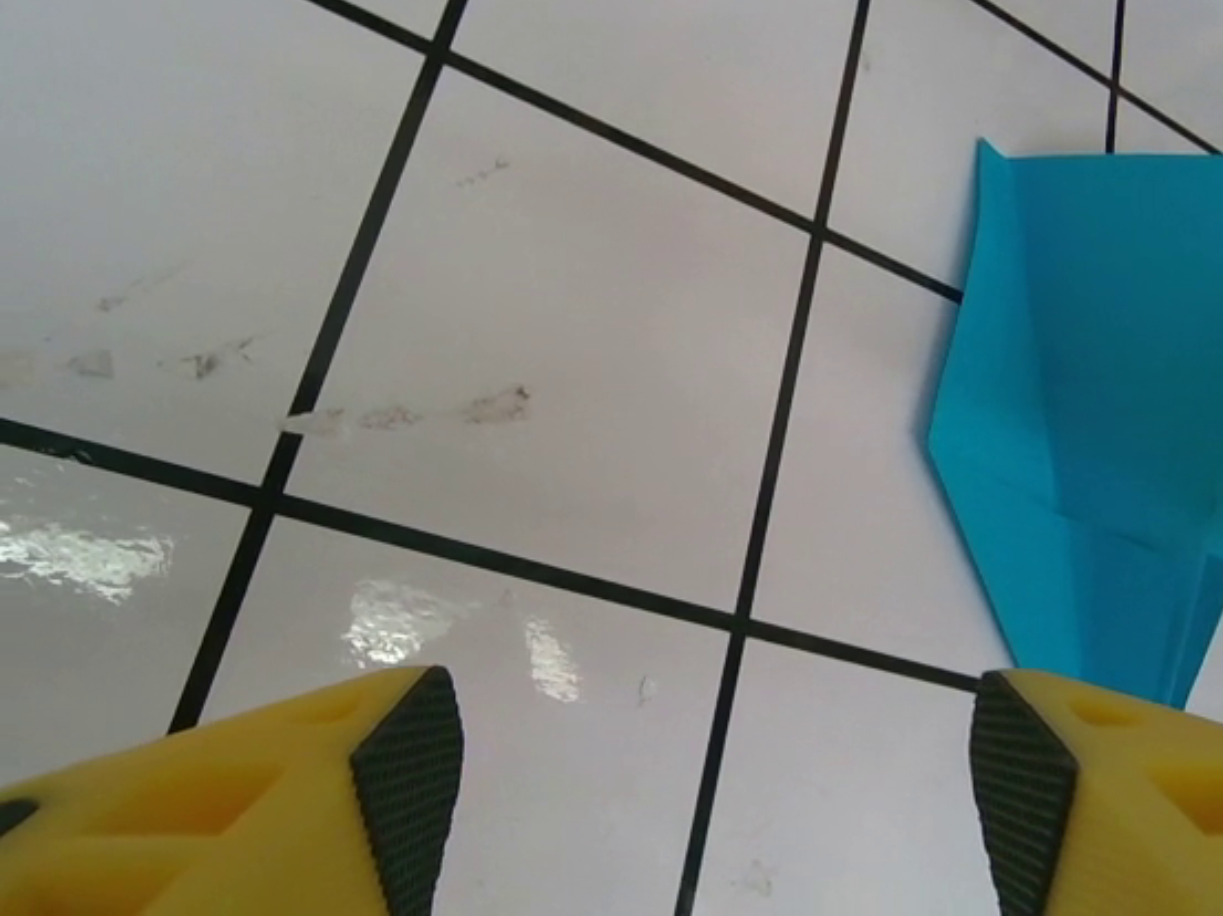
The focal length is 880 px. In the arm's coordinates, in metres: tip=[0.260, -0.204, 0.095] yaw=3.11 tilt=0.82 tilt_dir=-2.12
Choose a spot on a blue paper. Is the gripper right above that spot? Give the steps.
Blue paper: pixel (1109, 450)
Where the gripper would land: (499, 655)
Gap right in the image ~ 0.162 m
Gap up in the image ~ 0.050 m
Image right, in the arm's axes = (cos(yaw), sin(yaw)) = (cos(3.11), sin(3.11)) = (-1.000, 0.032)
Image up, in the arm's axes = (-sin(yaw), cos(yaw)) = (-0.032, -1.000)
Move = gap right * image right + gap up * image up = 0.162 * (-1.000, 0.032) + 0.050 * (-0.032, -1.000) = (-0.164, -0.045) m
Target = tip + move = (0.260, -0.204) + (-0.164, -0.045) = (0.096, -0.249) m
Length of the move = sqrt((-0.164)**2 + (-0.045)**2) = 0.170 m
Lined up (within 0.02 m)? 0.170 >= 0.02, so no
